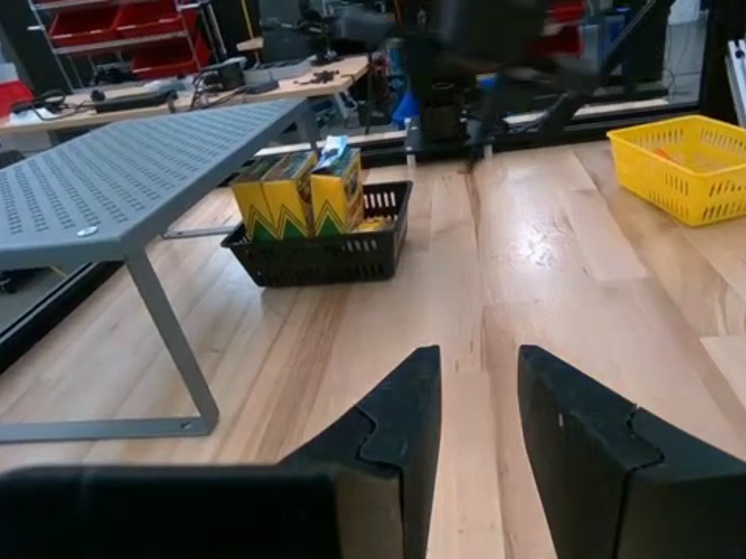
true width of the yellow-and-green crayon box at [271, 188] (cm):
6.3
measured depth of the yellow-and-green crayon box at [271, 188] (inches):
16.3
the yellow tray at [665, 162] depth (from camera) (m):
0.455
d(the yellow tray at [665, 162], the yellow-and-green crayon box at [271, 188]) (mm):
348
